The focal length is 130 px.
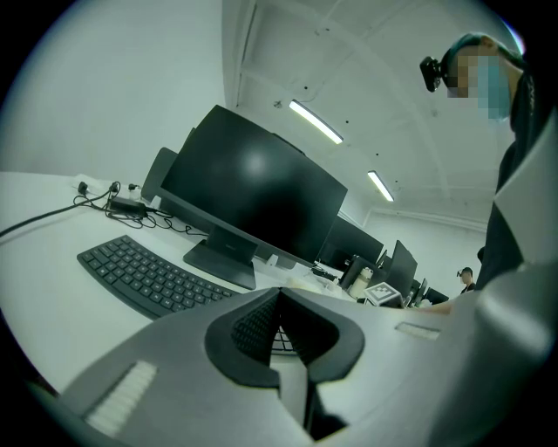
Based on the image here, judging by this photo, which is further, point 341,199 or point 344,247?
point 344,247

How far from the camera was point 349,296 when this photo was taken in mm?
688

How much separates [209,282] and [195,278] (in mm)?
30

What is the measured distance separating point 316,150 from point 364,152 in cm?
132.2

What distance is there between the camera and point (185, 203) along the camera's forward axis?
0.31 meters

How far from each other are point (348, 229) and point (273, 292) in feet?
3.46

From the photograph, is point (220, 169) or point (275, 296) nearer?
point (275, 296)

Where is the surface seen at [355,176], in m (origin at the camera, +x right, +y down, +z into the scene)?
(2.363, -1.415, 3.614)

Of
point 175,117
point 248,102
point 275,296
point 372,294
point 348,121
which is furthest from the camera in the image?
point 248,102

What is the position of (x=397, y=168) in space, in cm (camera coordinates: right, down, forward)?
(288.6, -130.9, 243.6)

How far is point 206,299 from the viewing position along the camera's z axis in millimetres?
196

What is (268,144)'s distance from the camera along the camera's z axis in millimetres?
359

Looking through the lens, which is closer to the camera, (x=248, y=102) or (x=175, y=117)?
(x=175, y=117)

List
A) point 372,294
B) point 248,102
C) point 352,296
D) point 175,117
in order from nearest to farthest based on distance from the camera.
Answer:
point 372,294
point 352,296
point 175,117
point 248,102

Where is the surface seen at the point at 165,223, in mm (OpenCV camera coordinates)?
(-411, 5, 391)

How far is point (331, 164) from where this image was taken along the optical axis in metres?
3.59

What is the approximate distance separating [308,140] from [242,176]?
375.6cm

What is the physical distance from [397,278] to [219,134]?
44.29 inches

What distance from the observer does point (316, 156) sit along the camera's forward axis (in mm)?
3448

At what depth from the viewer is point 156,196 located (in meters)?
0.43

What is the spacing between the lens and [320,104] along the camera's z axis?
2096mm

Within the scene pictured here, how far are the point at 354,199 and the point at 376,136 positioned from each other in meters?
2.14

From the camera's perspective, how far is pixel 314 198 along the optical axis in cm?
41.2
